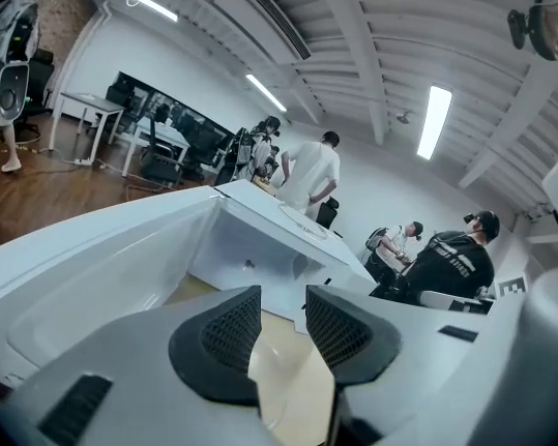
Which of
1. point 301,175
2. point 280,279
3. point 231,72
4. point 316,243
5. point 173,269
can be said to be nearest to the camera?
point 173,269

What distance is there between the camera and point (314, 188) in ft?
5.066

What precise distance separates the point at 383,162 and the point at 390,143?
0.456 m

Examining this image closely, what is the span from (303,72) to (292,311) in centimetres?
364.6

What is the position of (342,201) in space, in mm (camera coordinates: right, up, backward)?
(1286, 435, -3021)

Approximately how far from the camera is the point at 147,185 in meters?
1.906

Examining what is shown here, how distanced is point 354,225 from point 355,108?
2342 mm

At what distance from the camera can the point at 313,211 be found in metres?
3.411

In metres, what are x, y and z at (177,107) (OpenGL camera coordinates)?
(-2.393, 2.636, -2.724)

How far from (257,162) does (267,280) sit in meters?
1.586

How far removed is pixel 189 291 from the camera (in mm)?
349

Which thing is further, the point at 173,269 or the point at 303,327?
the point at 303,327

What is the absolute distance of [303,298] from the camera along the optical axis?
39.4 centimetres

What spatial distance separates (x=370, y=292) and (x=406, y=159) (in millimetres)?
3151

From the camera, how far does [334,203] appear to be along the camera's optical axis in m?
2.891

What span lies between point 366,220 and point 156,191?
3.545 metres

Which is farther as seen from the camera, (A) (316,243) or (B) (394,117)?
(B) (394,117)

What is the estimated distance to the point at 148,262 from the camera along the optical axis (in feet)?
0.568

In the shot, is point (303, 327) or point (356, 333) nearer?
point (356, 333)

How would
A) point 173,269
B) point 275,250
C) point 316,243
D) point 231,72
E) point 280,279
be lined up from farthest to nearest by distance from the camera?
point 231,72
point 275,250
point 280,279
point 316,243
point 173,269

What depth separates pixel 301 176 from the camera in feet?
4.891

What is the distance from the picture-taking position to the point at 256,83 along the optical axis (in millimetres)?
2461

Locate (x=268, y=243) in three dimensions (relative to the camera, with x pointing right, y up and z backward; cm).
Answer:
(-4.0, -8.0, -59.7)
